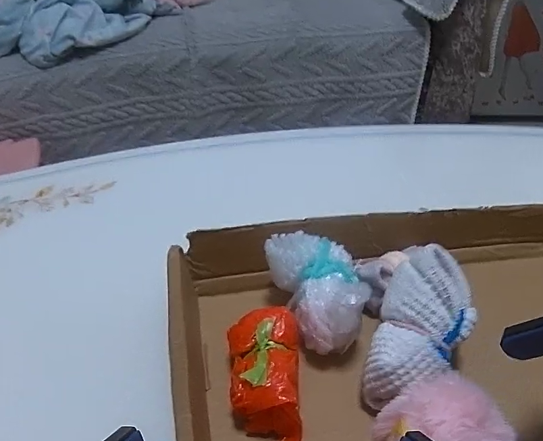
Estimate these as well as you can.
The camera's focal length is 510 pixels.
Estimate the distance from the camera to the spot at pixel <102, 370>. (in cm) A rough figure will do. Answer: 29
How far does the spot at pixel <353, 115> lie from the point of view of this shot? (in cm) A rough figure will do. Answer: 123
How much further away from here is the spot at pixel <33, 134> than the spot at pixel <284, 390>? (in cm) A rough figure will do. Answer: 83
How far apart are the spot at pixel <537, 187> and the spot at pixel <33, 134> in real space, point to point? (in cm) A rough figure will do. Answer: 103
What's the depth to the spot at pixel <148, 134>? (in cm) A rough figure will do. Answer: 115
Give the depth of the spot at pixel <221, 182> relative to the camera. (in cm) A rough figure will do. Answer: 45
